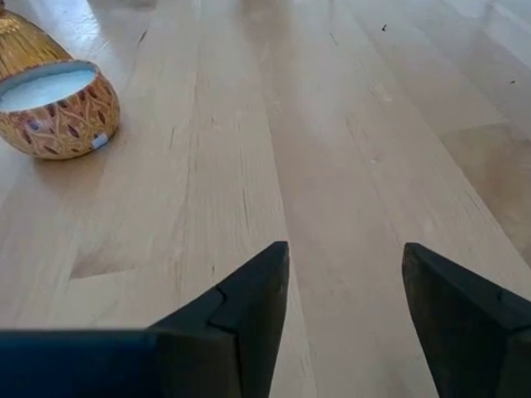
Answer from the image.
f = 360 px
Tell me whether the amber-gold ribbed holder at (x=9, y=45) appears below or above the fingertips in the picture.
above
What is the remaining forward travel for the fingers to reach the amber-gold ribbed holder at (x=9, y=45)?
approx. 144 mm
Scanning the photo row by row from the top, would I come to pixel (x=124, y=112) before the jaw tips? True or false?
true
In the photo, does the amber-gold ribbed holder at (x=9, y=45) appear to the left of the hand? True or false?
true
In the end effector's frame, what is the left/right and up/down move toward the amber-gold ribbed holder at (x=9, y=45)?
left: 201 mm and up: 66 mm
